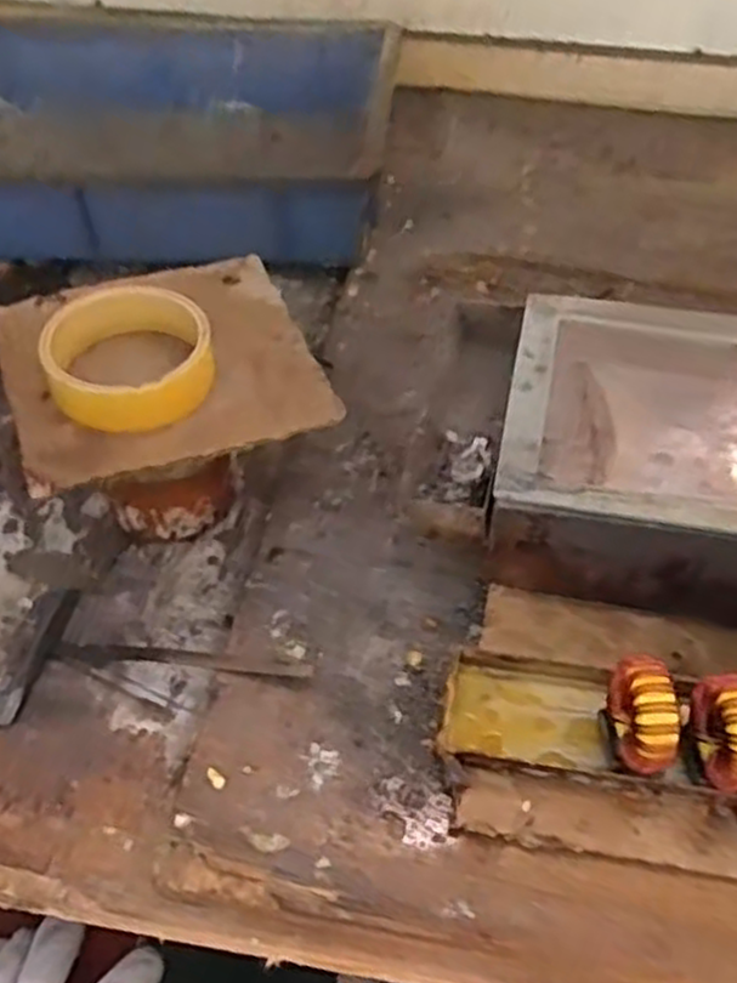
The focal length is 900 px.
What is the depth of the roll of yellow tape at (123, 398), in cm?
47.2
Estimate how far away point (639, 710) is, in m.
0.413
